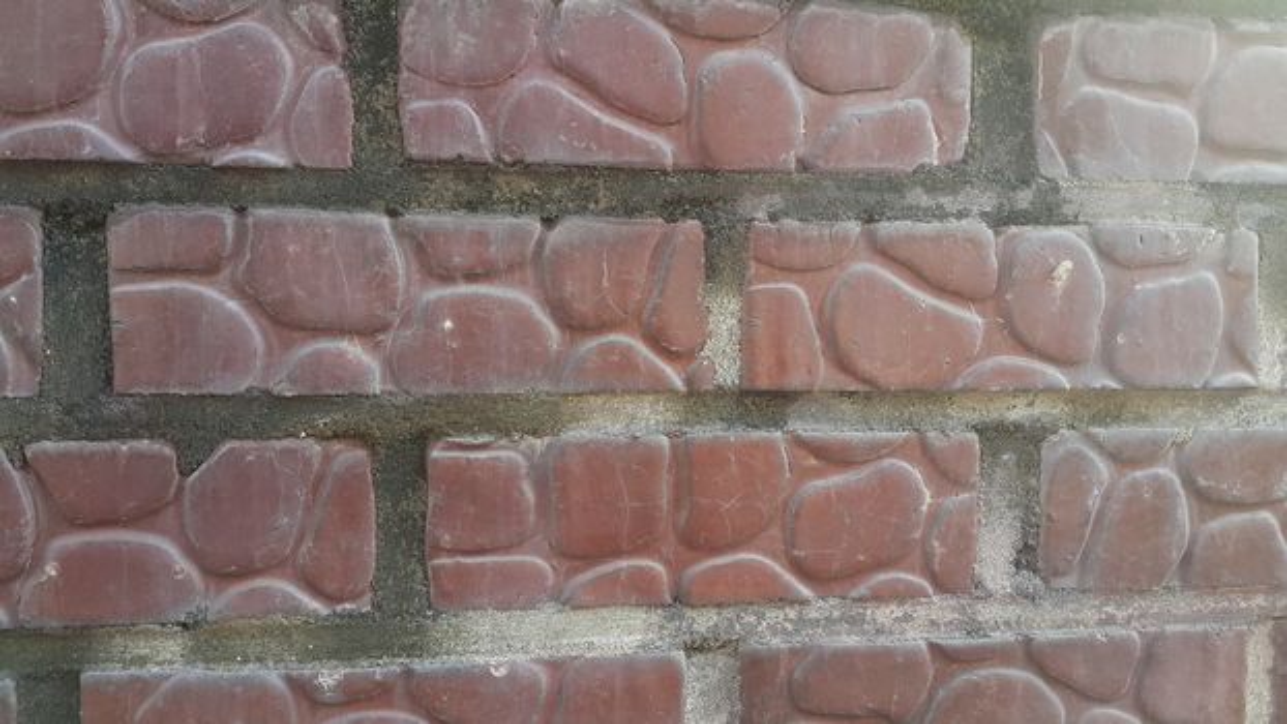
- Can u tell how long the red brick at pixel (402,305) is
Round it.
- 0.22 meters
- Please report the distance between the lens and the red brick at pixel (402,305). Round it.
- 0.64 meters
